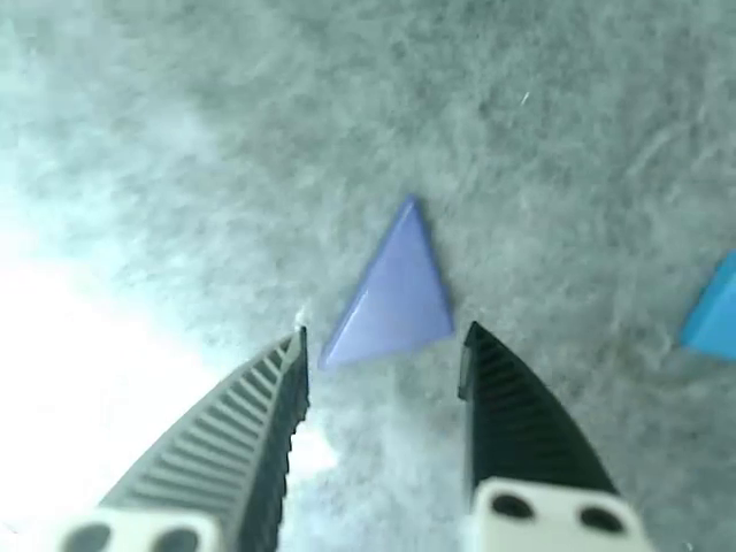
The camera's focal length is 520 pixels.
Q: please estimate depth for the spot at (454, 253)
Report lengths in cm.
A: Maybe 17.1 cm.
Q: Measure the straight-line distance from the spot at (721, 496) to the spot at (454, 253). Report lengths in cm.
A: It comes to 15.0 cm.
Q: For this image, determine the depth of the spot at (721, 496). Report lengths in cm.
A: Close to 20.4 cm.
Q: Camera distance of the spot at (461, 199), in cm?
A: It's 16.3 cm away.
